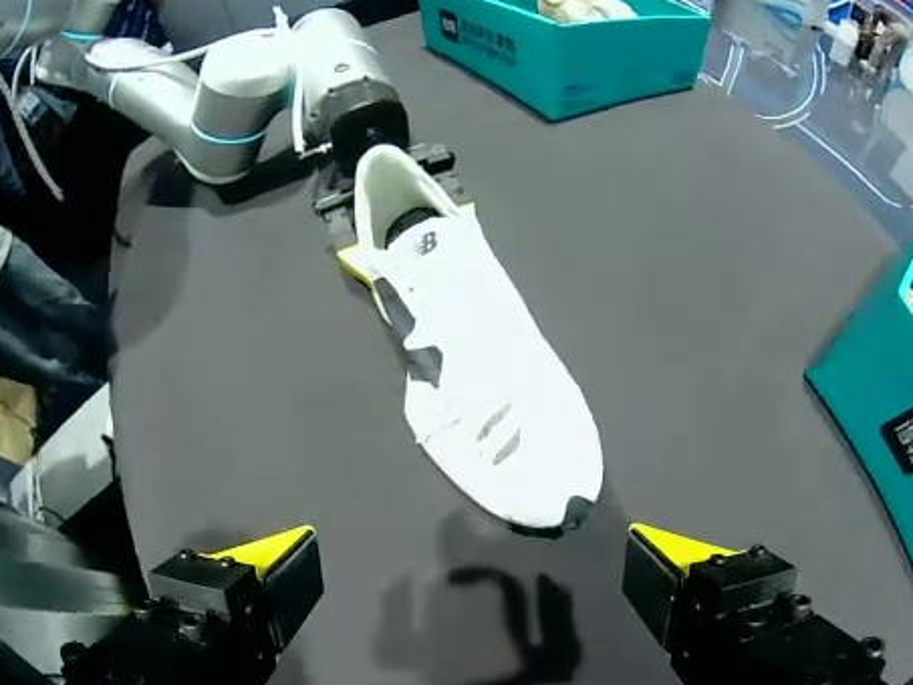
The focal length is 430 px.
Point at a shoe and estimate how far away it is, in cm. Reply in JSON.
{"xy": [496, 412], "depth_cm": 24.0}
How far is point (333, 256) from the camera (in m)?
0.393
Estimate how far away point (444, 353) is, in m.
0.250
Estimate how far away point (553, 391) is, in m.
0.247
